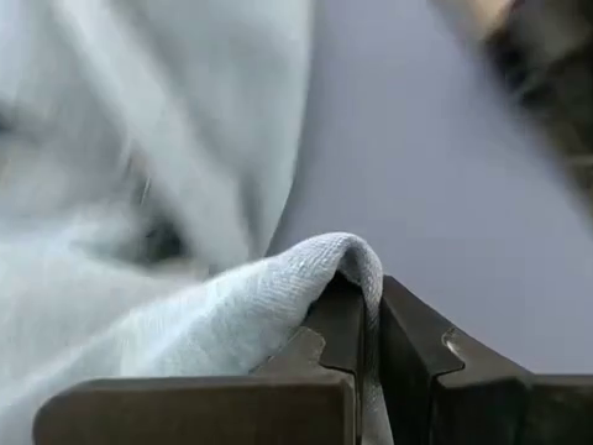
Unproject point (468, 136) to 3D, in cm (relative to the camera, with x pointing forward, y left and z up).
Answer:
(26.1, -11.6, 5.8)

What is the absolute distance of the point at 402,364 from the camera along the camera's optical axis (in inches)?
2.85

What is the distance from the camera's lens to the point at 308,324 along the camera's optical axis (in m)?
0.077

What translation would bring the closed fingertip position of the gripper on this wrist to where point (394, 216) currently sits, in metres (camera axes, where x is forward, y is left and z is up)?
(0.146, -0.044, 0.024)

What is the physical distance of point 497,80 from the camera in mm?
269

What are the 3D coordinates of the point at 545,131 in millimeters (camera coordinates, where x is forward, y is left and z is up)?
(253, -166, 61)

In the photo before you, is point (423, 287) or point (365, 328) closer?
point (365, 328)

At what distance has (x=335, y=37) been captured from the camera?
0.299 m

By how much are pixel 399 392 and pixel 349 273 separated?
0.095ft

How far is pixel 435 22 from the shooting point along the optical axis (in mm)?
292

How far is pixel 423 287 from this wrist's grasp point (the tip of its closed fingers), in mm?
144

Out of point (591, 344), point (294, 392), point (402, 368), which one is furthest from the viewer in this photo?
point (591, 344)

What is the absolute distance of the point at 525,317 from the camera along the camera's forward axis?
22.4 centimetres

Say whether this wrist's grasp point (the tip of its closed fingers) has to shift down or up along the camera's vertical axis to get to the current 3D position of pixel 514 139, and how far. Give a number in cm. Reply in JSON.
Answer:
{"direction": "up", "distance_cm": 7.6}

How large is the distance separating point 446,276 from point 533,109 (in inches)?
5.19

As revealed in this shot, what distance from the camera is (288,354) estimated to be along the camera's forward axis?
65mm

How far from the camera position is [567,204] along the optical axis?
0.780ft

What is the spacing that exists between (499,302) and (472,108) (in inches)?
5.20

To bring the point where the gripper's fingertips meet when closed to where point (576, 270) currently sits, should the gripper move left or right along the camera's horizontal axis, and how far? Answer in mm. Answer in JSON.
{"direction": "right", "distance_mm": 149}

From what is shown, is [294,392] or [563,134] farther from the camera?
[563,134]

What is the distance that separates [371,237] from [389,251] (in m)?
0.014

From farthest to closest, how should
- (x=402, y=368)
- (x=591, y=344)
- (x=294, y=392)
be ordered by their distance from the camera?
(x=591, y=344)
(x=402, y=368)
(x=294, y=392)

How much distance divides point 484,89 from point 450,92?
0.024 metres

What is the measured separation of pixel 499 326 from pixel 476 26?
0.215 metres

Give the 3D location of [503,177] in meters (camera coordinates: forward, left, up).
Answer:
(0.249, -0.135, 0.029)

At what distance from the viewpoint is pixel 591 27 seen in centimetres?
23.2

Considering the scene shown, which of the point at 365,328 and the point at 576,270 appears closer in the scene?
the point at 365,328
